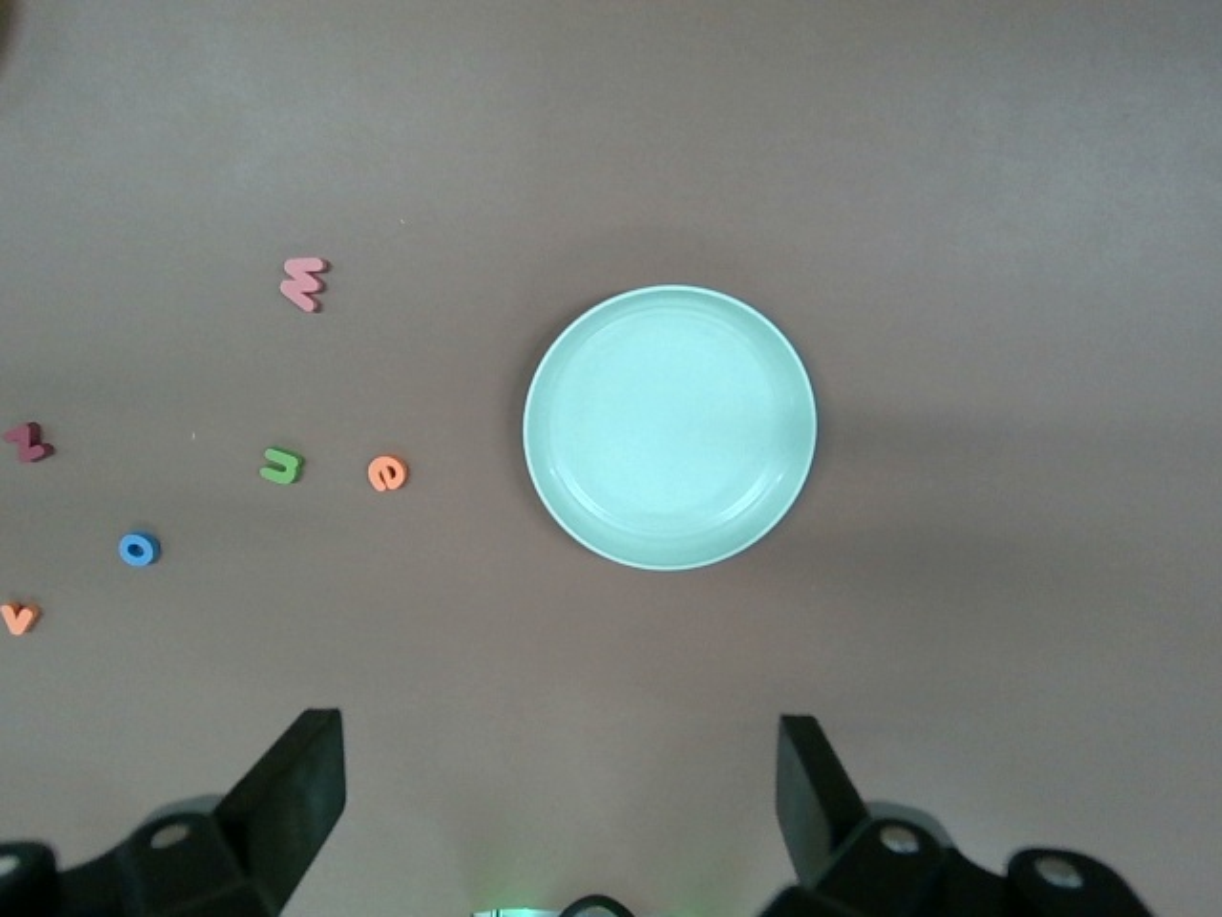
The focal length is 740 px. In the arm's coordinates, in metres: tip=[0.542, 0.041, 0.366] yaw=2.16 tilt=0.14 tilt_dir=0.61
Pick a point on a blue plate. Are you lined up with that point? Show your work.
Blue plate: at (669, 425)
Going straight down, the gripper lands at: (593, 413)
Error right in the picture ≈ 0.053 m
Error up in the picture ≈ -0.009 m
Picture right, in the arm's axes = (cos(yaw), sin(yaw)) = (cos(2.16), sin(2.16)) = (-0.556, 0.831)
Picture up, in the arm's axes = (-sin(yaw), cos(yaw)) = (-0.831, -0.556)
Move = error right · picture right + error up · picture up = 0.053 · (-0.556, 0.831) + (-0.009) · (-0.831, -0.556) = (-0.022, 0.049) m
New position = tip + move = (0.542, 0.041) + (-0.022, 0.049) = (0.520, 0.090) m
Distance to move = √((-0.022)² + 0.049²) = 0.054 m
Lined up (within 0.02 m)? 0.054 ≥ 0.02, so no
